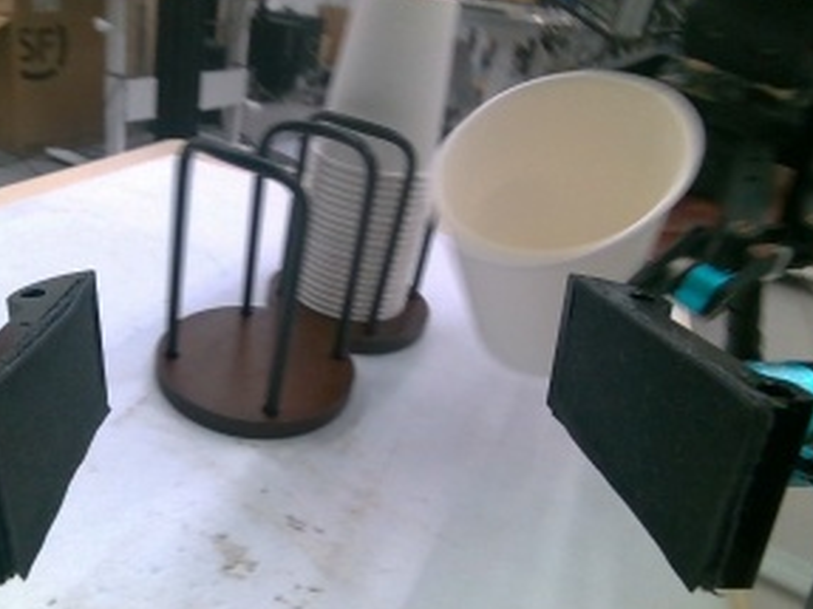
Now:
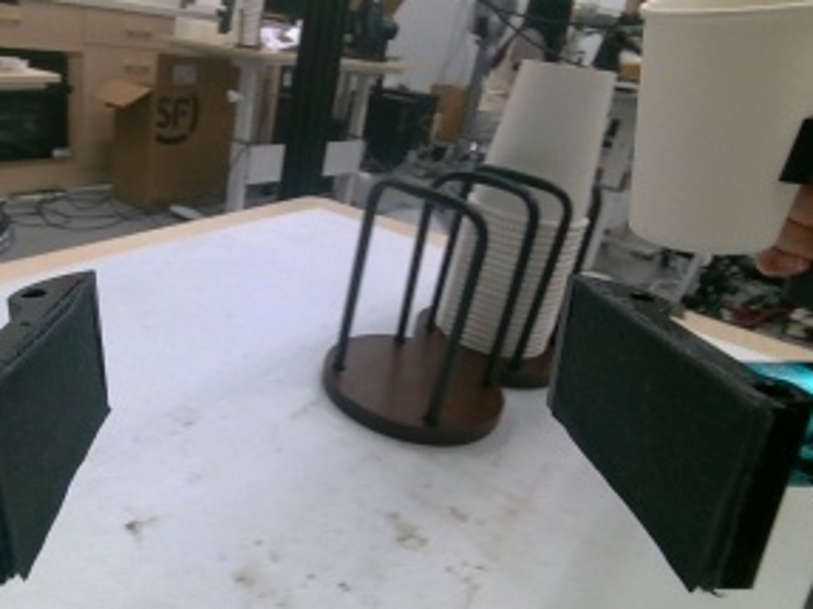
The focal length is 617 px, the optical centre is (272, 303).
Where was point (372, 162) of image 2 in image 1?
[260, 91]
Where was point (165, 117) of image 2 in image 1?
[29, 50]
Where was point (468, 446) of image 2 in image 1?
[315, 433]
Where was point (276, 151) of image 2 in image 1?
[149, 86]
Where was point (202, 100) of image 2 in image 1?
[69, 29]
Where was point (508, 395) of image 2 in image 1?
[359, 364]
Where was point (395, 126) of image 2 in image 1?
[280, 51]
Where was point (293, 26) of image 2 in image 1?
out of view
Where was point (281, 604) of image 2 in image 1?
out of view
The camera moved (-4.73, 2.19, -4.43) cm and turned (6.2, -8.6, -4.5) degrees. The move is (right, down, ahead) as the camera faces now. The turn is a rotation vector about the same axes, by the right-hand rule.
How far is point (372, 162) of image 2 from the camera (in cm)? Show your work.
In image 1: (260, 91)
Lens distortion: small
Without the rotation = (260, 91) rotated by (-6.2, 8.6, 4.5) degrees = (366, 165)
Shift in x = 366 - 372 = -6 px, too small to triangulate
Depth by eye ≈ 367.5 cm
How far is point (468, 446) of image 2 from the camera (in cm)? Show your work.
In image 1: (315, 433)
Lens distortion: small
Without the rotation = (315, 433) rotated by (-6.2, 8.6, 4.5) degrees = (399, 515)
Shift in x = 399 - 468 = -69 px
Pixels from centre = 399 - 272 = 127 px
Depth = (focal length * move right - pixels from centre * move ahead) / shift = (617 * (-4.73) - 127 * (-4.43)) / (-69) = (-2918.41 - (-562.61)) / (-69) = -2355.8 / (-69) = 34.1 cm
